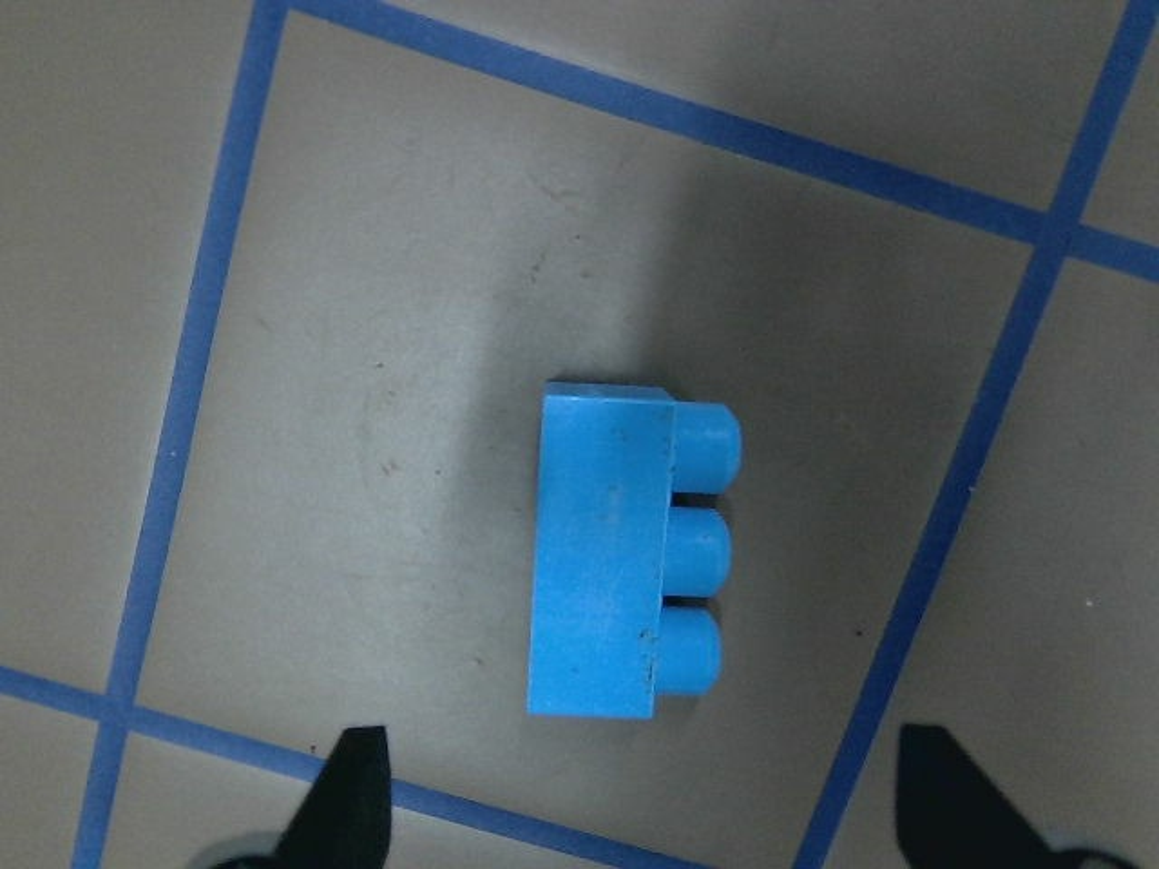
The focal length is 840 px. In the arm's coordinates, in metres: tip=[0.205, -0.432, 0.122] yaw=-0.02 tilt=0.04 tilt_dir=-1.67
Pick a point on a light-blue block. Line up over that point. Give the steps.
Light-blue block: pixel (618, 551)
Where the gripper would land: (632, 610)
Error right in the image ≈ -0.003 m
Error up in the image ≈ 0.017 m
Image right, in the arm's axes = (cos(yaw), sin(yaw)) = (cos(-0.02), sin(-0.02)) = (1.000, -0.020)
Image up, in the arm's axes = (-sin(yaw), cos(yaw)) = (0.020, 1.000)
Move = error right × image right + error up × image up = -0.003 × (1.000, -0.020) + 0.017 × (0.020, 1.000) = (-0.003, 0.017) m
New position = tip + move = (0.205, -0.432) + (-0.003, 0.017) = (0.202, -0.415) m
Distance to move = √((-0.003)² + 0.017²) = 0.017 m
Lined up to begin with (within 0.02 m)? 0.017 < 0.02, so yes
